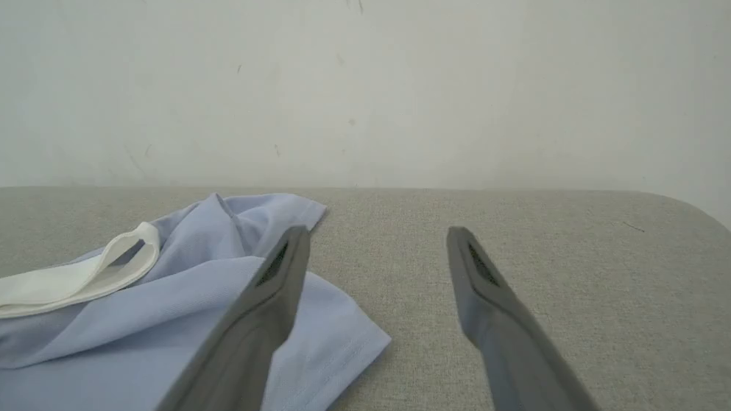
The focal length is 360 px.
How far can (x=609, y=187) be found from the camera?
52.2cm

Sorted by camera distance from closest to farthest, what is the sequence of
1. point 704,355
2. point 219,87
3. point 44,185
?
point 704,355
point 219,87
point 44,185

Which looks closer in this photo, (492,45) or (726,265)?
(726,265)

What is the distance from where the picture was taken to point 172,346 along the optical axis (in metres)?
0.238

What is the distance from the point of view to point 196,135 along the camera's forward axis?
593 millimetres

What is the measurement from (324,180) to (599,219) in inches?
15.41

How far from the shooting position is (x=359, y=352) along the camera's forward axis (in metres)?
0.234

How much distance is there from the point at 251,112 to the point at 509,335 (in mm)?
546

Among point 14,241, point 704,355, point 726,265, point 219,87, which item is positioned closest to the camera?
point 704,355

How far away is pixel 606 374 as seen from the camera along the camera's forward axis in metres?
0.217

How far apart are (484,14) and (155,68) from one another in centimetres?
46.0

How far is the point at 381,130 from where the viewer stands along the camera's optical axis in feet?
1.755

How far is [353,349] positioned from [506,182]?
1.325 feet

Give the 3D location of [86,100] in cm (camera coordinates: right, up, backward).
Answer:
(-44.2, 16.7, -59.2)

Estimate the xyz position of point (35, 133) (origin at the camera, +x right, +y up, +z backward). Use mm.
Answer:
(-577, 126, -649)

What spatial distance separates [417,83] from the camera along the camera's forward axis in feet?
1.611

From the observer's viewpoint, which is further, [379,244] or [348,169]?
[348,169]

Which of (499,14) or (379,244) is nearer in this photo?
(379,244)

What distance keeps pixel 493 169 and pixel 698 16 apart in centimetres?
29.2

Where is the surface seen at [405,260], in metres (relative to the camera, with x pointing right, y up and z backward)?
(0.036, -0.048, -0.317)

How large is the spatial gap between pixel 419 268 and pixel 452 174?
0.282m

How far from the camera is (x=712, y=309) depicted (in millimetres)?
257

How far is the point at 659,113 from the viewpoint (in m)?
0.457
